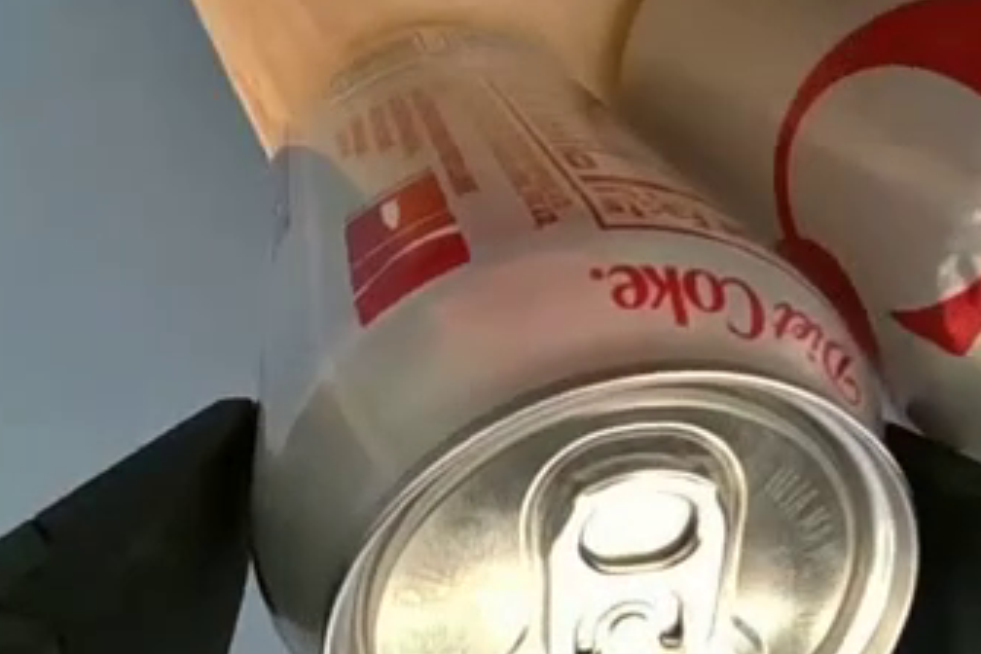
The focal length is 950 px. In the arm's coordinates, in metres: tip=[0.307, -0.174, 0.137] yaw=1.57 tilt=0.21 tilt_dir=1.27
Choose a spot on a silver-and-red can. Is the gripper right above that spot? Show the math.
Silver-and-red can: pixel (591, 541)
Going straight down, the gripper lands at: (573, 464)
Error right in the image ≈ -0.007 m
Error up in the image ≈ 0.011 m (as if seen from straight overhead; perspective puts the point's pixel below the landing spot)
Image right, in the arm's axes = (cos(yaw), sin(yaw)) = (cos(1.57), sin(1.57)) = (0.001, 1.000)
Image up, in the arm's axes = (-sin(yaw), cos(yaw)) = (-1.000, 0.001)
Move = error right * image right + error up * image up = -0.007 * (0.001, 1.000) + 0.011 * (-1.000, 0.001) = (-0.011, -0.007) m
Target = tip + move = (0.307, -0.174) + (-0.011, -0.007) = (0.296, -0.181) m
Length of the move = sqrt((-0.011)^2 + (-0.007)^2) = 0.013 m
Lined up (within 0.02 m)? 0.013 < 0.02, so yes
